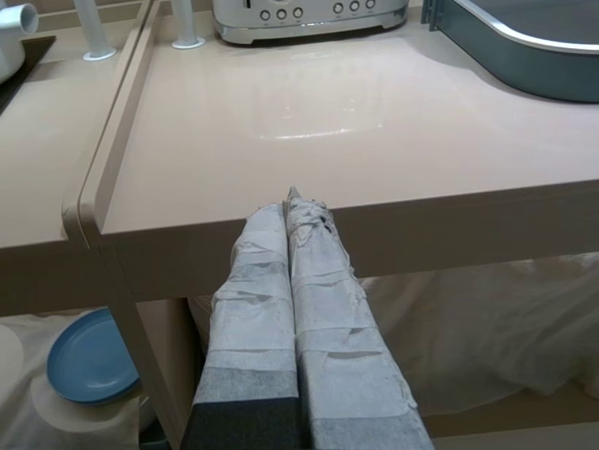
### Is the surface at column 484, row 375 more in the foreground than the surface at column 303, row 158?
No

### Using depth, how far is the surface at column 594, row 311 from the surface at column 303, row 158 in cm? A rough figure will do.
55

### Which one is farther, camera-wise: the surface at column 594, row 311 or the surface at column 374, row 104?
surface at column 594, row 311

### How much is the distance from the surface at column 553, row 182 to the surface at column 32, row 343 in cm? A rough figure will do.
83

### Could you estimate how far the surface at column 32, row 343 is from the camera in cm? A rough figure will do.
80

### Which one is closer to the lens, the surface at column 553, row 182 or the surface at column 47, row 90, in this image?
surface at column 553, row 182

